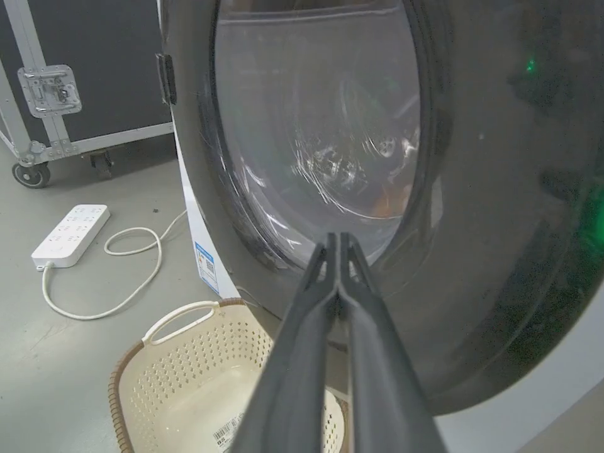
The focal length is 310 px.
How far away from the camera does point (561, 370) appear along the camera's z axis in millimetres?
212

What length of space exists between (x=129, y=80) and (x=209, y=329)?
0.884 m

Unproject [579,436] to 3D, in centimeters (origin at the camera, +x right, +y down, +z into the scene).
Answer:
(50.0, 38.2, 48.9)

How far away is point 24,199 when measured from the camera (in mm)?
1024

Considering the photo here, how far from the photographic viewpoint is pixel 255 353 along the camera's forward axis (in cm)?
56.8

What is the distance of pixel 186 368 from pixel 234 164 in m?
0.358

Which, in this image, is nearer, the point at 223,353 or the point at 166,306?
the point at 223,353

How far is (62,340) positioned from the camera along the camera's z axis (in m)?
0.625

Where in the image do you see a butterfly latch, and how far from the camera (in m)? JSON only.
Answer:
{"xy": [50, 90], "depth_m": 0.866}

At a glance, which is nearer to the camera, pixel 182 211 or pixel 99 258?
pixel 99 258

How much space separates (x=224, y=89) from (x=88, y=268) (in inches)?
25.55

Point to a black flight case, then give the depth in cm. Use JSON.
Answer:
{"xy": [106, 70], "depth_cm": 94.5}

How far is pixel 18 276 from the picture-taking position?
29.68 inches

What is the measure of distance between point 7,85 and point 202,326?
83.1 cm

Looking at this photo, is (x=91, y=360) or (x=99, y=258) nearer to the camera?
(x=91, y=360)

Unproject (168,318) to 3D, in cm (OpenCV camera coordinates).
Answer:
(-19.6, 13.6, 47.1)

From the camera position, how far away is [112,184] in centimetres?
112.6

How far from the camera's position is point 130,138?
108.6 centimetres

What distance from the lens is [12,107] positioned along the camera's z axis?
826 mm
